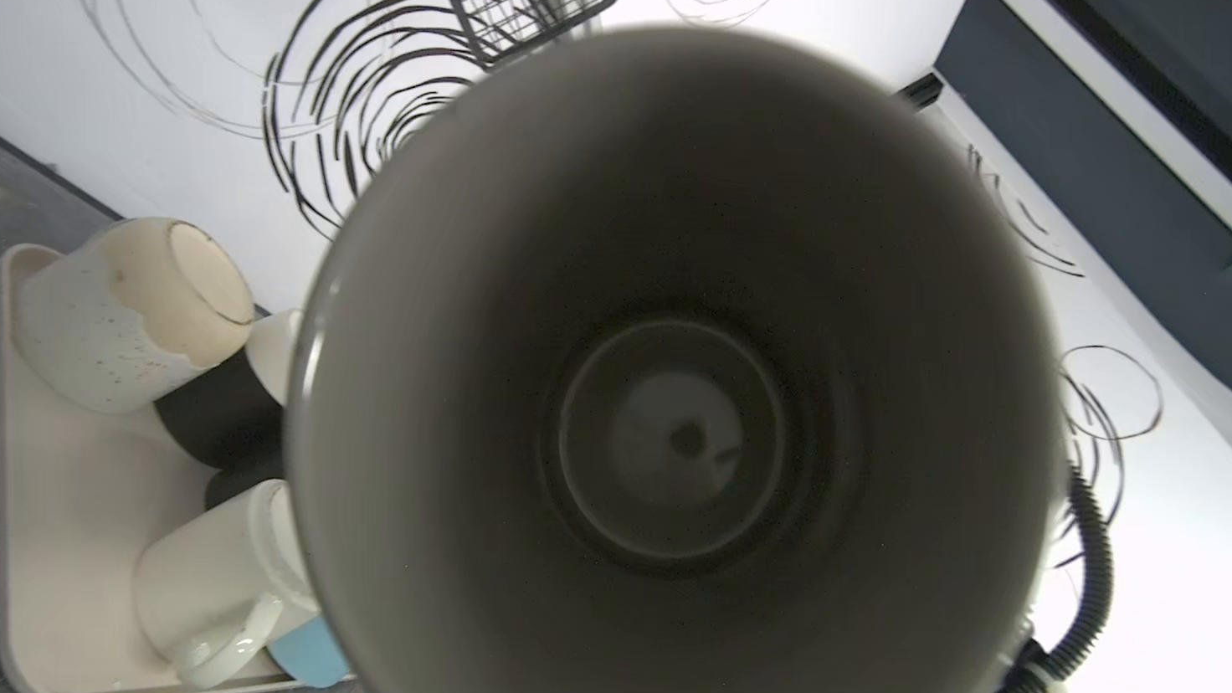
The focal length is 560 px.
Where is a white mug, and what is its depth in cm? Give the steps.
Position in the image: (218, 582)
Opposite edges: (193, 520), (265, 646)
Size in pixels = √((265 - 193)² + (646 - 520)²) = 145 px
Actual size ≈ 8.2 cm
Distance = focal length × actual size / size in pixels = 560 × 8.2 / 145 = 31.7 cm
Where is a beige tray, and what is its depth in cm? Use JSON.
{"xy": [101, 485], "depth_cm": 32.7}
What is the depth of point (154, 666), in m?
0.308
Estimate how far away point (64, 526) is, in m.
0.295
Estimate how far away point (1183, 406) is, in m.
0.687
